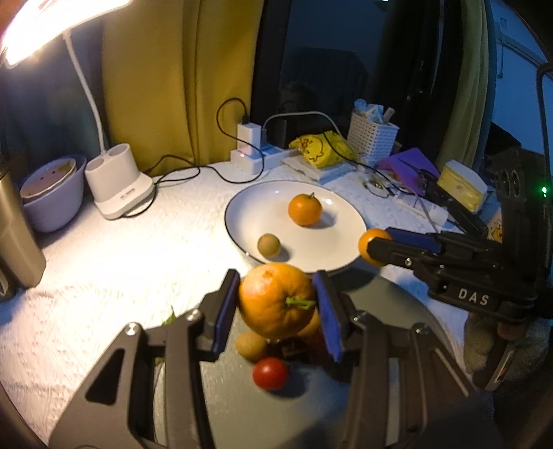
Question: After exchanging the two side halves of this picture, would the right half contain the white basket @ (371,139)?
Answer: no

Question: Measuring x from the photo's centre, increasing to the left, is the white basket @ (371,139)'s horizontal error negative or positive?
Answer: negative

